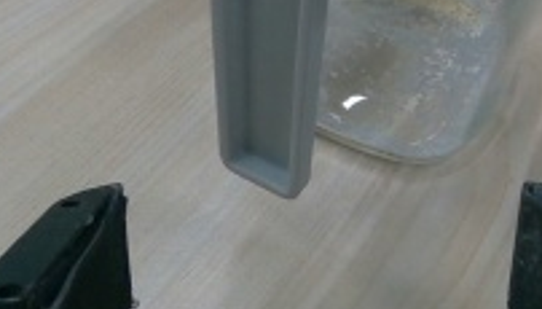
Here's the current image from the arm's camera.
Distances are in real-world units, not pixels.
Q: Measure how far point (76, 130) and point (210, 65) are from each other. Use a full sentence.
A: Between point (76, 130) and point (210, 65), the distance is 49 mm.
Q: how far away is point (540, 280) from the camera in this shot
Use a full sentence.
A: Relative to the camera, point (540, 280) sits at a depth of 88 mm.
Q: So how far away from us is point (162, 36) in this picture? Use a full sentence.
A: The z-distance from the camera to point (162, 36) is 209 mm.
Q: whats closer to the camera point (210, 65) or point (503, 165)
Use a full sentence.
A: The nearer to the camera, of point (210, 65) and point (503, 165), is point (503, 165).
